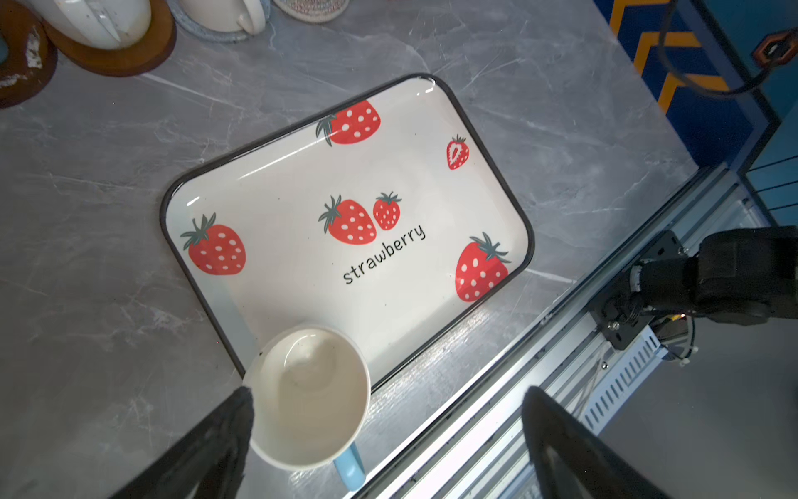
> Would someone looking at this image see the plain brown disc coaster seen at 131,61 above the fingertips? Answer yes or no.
Yes
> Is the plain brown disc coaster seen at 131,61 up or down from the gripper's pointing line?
Up
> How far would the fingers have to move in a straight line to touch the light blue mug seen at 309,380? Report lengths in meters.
0.205 m
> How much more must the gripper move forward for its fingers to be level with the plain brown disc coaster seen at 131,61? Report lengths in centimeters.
27.5 cm
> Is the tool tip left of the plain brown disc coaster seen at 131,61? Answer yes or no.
No
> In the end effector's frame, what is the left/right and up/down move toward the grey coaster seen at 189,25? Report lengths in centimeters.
Left: 21.6 cm; up: 15.2 cm
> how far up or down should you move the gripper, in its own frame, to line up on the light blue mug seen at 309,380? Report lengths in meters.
Down: 0.143 m
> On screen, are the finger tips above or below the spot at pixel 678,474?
Above
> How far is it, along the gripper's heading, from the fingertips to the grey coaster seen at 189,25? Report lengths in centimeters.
32.1 cm
